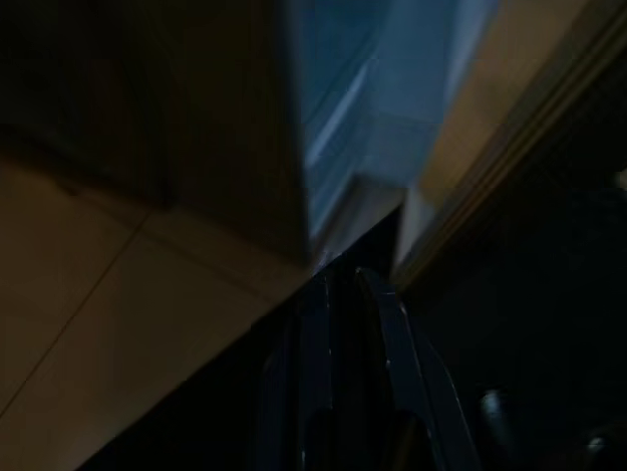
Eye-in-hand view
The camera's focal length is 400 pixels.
Is the gap between the camera and point (42, 355) smaller than 2000 millimeters? Answer yes or no.
yes

Roughly how far is point (86, 320) from point (240, 253) in the actual scene? Roughly is fine.
322 millimeters

Kindly provide the distance between point (58, 326) and point (56, 340). Roughly is fine.
26 millimeters

How far off is point (86, 320) from whoever took this picture? Roughly is fine.
775 millimeters

What depth does the camera see point (327, 331) at? Roughly is fine.
81 millimeters

